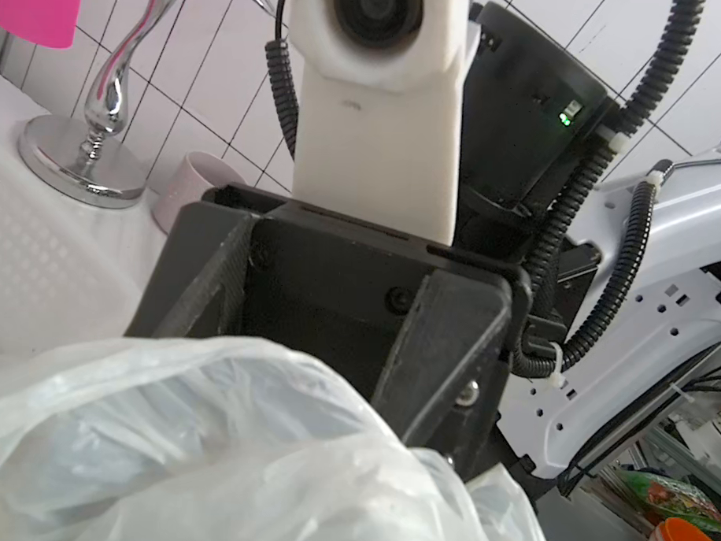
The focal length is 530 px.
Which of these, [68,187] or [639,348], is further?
[68,187]

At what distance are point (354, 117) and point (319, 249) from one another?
0.034 meters

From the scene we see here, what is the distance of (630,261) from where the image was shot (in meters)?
0.278

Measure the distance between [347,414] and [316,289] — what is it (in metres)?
0.066

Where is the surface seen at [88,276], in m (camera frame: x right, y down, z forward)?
(-0.208, 0.005, 0.383)

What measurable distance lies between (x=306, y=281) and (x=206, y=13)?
62.8 cm

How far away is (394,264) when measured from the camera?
5.56 inches

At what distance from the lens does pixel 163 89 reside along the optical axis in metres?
0.702

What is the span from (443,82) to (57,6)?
54.5 centimetres

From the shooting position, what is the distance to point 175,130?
72.0 centimetres

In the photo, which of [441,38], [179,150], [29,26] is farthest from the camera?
[179,150]

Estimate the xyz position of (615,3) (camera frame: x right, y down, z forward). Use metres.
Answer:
(0.274, -0.274, 0.621)

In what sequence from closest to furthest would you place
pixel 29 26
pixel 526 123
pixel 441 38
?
pixel 441 38 → pixel 526 123 → pixel 29 26

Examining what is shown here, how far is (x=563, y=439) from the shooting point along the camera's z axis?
0.451 meters

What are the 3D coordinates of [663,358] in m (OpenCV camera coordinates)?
(0.227, 0.063, 0.429)

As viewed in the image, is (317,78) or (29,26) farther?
(29,26)

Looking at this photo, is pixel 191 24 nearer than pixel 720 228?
No

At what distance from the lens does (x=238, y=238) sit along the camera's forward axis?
136mm

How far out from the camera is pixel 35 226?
1.271ft

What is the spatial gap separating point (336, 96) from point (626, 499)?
0.871m

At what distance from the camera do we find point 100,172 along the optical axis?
0.617 meters

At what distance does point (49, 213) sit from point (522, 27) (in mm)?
354

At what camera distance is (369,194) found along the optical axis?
0.154 meters
